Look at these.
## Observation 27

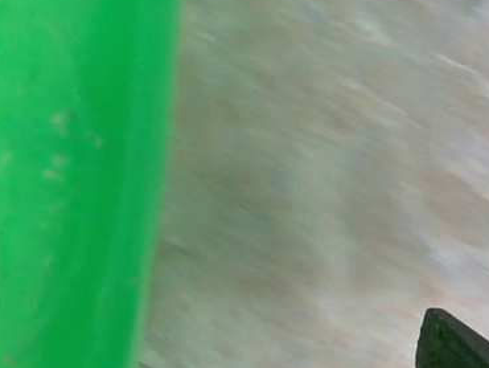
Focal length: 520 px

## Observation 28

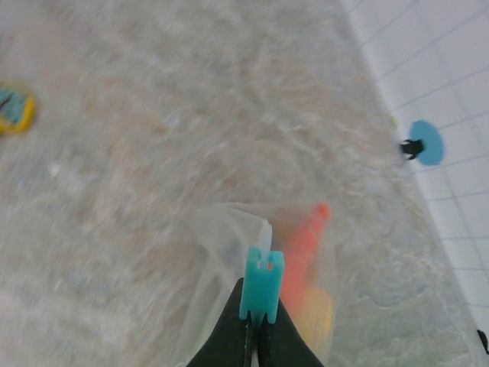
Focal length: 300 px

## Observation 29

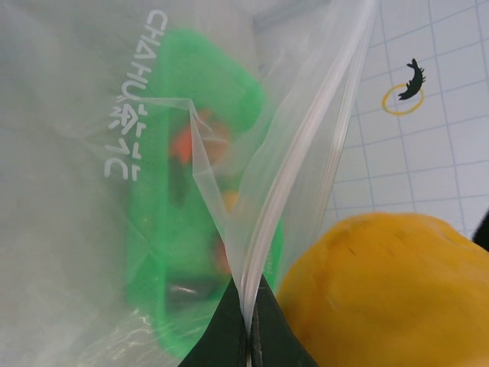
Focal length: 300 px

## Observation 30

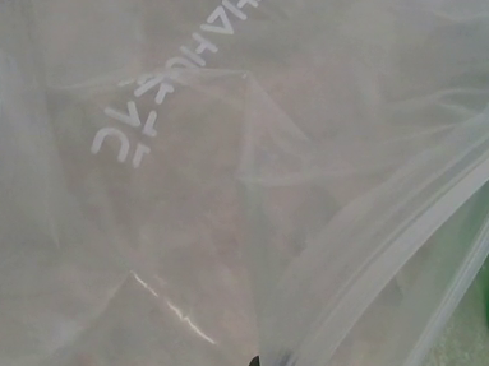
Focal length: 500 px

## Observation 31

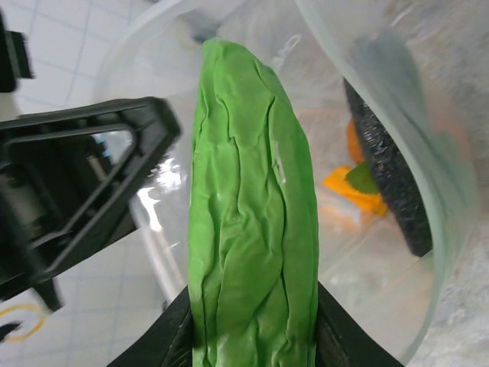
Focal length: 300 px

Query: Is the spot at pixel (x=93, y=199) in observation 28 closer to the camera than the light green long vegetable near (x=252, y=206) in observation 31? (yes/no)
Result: No.
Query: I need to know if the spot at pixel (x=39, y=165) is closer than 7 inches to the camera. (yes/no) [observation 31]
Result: Yes.
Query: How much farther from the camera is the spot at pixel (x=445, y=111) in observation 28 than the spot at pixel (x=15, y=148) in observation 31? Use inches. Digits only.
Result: 15.9
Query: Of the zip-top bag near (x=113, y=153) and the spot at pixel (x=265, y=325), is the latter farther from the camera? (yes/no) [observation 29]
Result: No.
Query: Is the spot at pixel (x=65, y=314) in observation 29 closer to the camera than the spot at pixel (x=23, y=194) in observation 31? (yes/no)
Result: No.
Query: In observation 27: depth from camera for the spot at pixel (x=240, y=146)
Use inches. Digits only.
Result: 5.2
